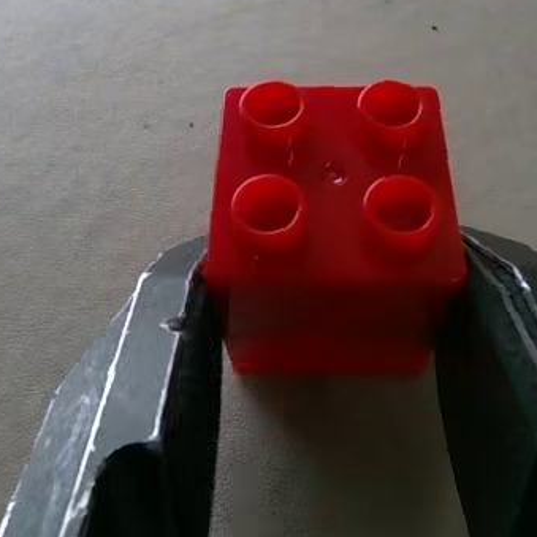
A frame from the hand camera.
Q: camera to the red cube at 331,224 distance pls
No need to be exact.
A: 8 centimeters
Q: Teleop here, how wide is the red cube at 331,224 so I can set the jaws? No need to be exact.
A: 3 centimeters
